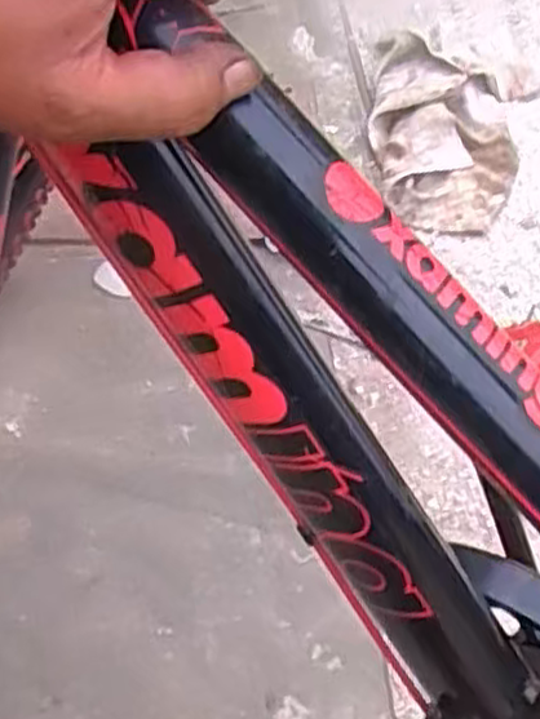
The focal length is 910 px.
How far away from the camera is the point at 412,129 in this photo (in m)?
1.010

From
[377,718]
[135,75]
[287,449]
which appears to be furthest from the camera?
[377,718]

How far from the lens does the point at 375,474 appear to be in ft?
1.278

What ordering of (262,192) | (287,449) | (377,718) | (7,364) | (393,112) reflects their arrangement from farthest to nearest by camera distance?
1. (393,112)
2. (7,364)
3. (377,718)
4. (287,449)
5. (262,192)

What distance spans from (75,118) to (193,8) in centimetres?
6.3

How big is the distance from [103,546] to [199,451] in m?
0.117

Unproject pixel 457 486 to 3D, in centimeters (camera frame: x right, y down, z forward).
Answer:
(17.6, 11.8, 86.1)

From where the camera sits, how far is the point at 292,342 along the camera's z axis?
37.0 cm

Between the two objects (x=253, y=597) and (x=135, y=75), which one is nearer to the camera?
(x=135, y=75)

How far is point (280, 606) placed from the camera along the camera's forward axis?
2.575 feet

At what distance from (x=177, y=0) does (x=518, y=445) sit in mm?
183

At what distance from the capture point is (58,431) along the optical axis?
2.782 ft

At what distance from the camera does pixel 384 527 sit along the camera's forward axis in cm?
40.1

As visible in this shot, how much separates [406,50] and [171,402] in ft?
1.662

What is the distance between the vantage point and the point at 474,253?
97.5cm

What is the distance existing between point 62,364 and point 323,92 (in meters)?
0.445

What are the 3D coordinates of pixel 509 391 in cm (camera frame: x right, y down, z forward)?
(7.7, 1.0, 29.2)

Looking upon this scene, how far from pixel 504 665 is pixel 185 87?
0.299 m

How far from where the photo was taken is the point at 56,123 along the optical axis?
0.893 ft

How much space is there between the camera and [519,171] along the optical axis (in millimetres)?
1024

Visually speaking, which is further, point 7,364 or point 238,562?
point 7,364

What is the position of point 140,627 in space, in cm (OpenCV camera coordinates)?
(-10.4, 21.5, 76.7)

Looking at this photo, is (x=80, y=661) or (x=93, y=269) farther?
(x=93, y=269)
